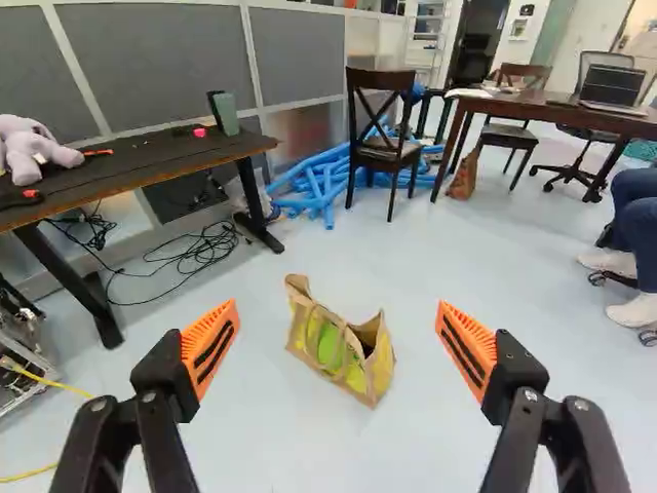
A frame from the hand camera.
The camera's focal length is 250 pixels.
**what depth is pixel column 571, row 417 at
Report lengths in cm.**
From where the picture was taken, pixel column 571, row 417 is about 9.7 cm away.

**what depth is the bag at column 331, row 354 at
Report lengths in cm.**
From where the picture was taken, the bag at column 331, row 354 is about 93.5 cm away.

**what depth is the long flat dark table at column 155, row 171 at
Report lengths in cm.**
From where the picture was taken, the long flat dark table at column 155, row 171 is about 88.8 cm away.

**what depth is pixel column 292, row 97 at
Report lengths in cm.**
From where the picture was taken, pixel column 292, row 97 is about 177.2 cm away.

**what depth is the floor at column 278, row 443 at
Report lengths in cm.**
From where the picture was taken, the floor at column 278, row 443 is about 81.1 cm away.

